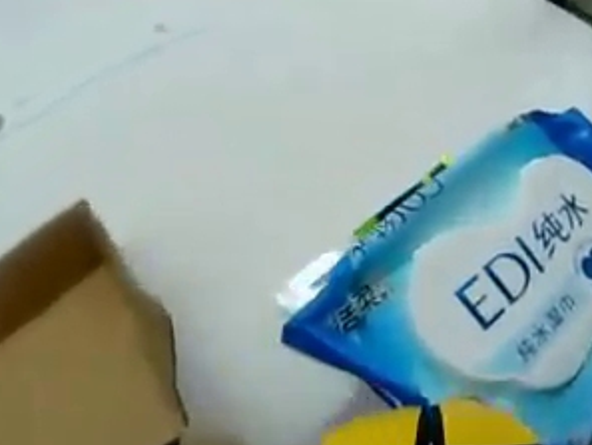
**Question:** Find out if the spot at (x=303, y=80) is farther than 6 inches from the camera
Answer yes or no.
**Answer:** Yes.

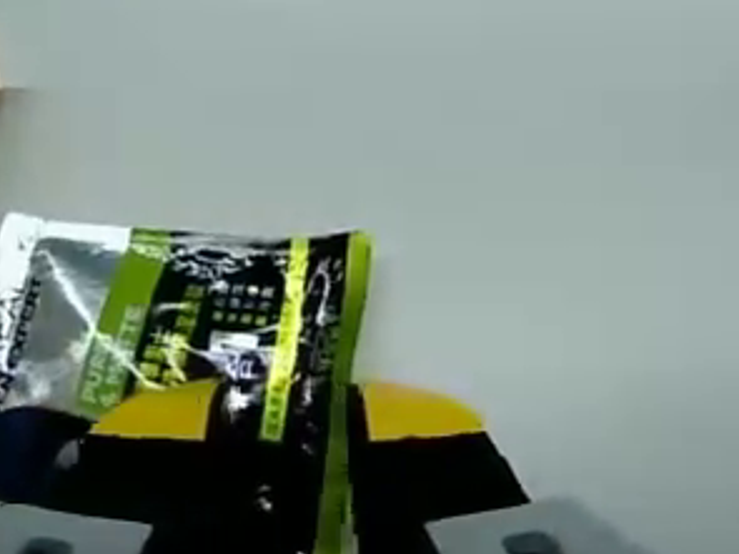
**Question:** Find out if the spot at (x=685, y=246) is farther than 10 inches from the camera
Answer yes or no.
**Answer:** No.

